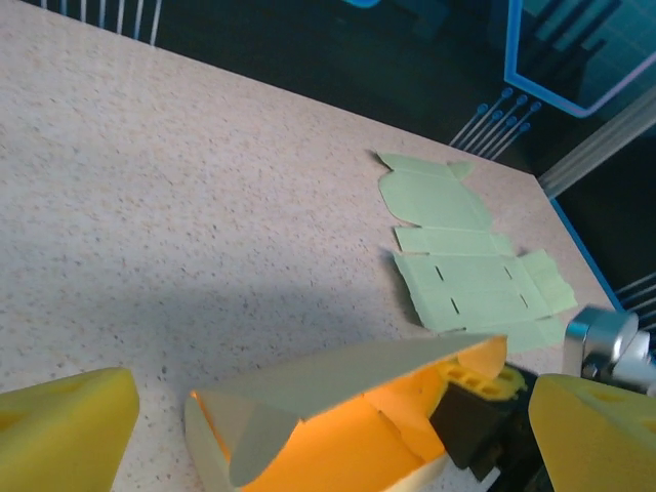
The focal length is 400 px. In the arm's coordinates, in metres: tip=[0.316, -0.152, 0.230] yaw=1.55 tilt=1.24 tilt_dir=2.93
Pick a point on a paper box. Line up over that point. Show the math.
Paper box: pixel (333, 420)
Where the gripper would land: below the image
Error right in the image: about 0.110 m
Error up in the image: about 0.066 m
Image right, in the arm's axes = (cos(yaw), sin(yaw)) = (cos(1.55), sin(1.55)) = (0.021, 1.000)
Image up, in the arm's axes = (-sin(yaw), cos(yaw)) = (-1.000, 0.021)
Move = error right * image right + error up * image up = 0.110 * (0.021, 1.000) + 0.066 * (-1.000, 0.021) = (-0.064, 0.111) m
Target = tip + move = (0.316, -0.152) + (-0.064, 0.111) = (0.252, -0.041) m
Distance to move = sqrt((-0.064)^2 + 0.111^2) = 0.128 m
Lined up to begin with (within 0.02 m)? 0.128 >= 0.02, so no
